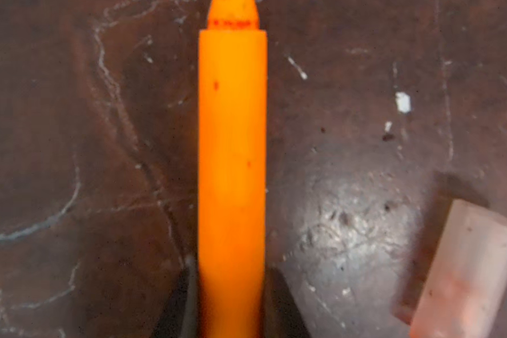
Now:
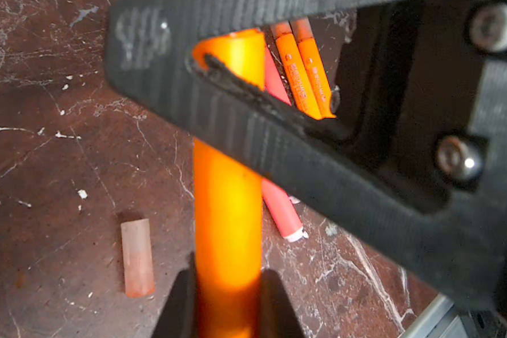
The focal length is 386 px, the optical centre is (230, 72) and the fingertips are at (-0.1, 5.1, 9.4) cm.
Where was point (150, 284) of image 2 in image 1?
out of view
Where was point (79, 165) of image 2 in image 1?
[418, 41]
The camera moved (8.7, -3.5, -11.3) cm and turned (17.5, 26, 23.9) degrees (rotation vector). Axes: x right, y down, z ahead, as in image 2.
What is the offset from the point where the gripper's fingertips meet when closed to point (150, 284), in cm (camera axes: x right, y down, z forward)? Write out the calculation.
Match in image 1: out of view, so can't triangulate
Depth by eye ≈ 20.8 cm
Right of the camera ≈ -4.3 cm
Down from the camera ≈ 10.7 cm
Offset = (right, down, depth) - fingertips = (-4.3, 10.7, 20.8) - (-0.1, 5.1, 9.4) = (-4.2, 5.6, 11.4) cm
Would closing now pinch that exact spot? no
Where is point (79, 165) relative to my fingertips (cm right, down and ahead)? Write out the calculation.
Match in image 1: (418, 41)
Lens distortion: small
Corrected for the turn = (418, 41) rotated by (-17.5, -26, -23.9) degrees = (231, 124)
Parallax in x = 231 - 79 = 152 px
Pixels from centre = 231 - 230 = 1 px
Depth = (focal length * move right - pixels from centre * move ahead) / parallax = (386 * 8.7 - 1 * (-11.3)) / 152 = (3358.2 - (-11.3)) / 152 = 3369.5 / 152 = 22.2 cm
Right of the camera ≈ -8.7 cm
Down from the camera ≈ 5.0 cm
Offset = (right, down, depth) - fingertips = (-8.7, 5.0, 22.2) - (-0.1, 5.1, 9.4) = (-8.6, -0.1, 12.8) cm
Would closing now pinch that exact spot? no
